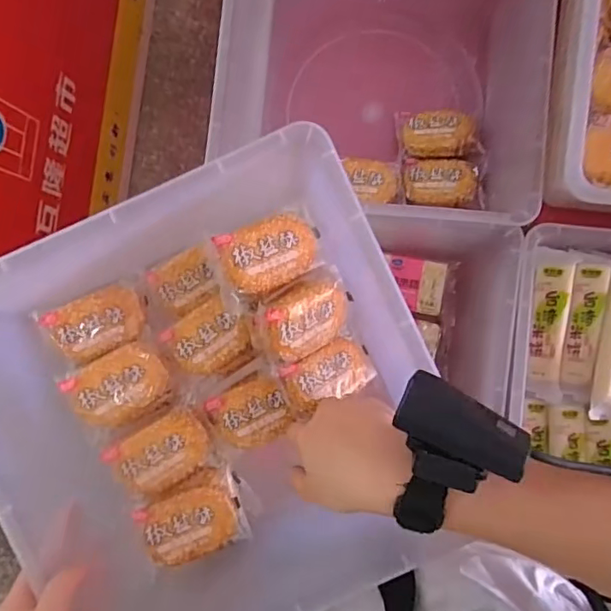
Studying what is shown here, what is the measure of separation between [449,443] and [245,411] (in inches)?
8.20

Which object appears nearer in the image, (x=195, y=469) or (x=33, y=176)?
(x=195, y=469)

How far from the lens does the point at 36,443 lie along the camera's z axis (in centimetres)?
38.9

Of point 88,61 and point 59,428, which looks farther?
point 88,61

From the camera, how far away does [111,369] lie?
43.5 cm

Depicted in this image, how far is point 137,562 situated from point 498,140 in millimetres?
526

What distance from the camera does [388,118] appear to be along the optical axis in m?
0.599

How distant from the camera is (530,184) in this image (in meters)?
0.469

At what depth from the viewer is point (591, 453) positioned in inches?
19.06

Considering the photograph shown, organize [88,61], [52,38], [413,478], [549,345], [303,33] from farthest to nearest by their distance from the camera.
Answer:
[88,61], [52,38], [303,33], [549,345], [413,478]

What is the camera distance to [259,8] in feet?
1.842

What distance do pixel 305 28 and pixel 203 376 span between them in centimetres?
41.1

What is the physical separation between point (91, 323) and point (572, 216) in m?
0.412

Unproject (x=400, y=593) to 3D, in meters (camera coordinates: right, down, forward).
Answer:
(0.073, 0.221, 0.413)

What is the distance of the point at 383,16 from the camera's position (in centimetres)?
58.3

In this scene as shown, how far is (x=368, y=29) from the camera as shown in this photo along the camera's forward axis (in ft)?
1.931

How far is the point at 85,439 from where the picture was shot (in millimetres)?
435

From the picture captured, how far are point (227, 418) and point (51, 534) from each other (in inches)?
5.86

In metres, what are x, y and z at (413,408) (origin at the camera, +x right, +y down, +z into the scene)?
(0.059, 0.056, 0.289)

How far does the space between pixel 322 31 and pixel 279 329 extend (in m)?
0.386

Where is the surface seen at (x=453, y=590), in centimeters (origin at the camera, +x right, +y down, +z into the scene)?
(10.7, 20.6, 38.7)

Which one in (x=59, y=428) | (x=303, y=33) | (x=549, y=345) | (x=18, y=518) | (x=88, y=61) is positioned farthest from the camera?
(x=88, y=61)

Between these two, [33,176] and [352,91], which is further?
[33,176]
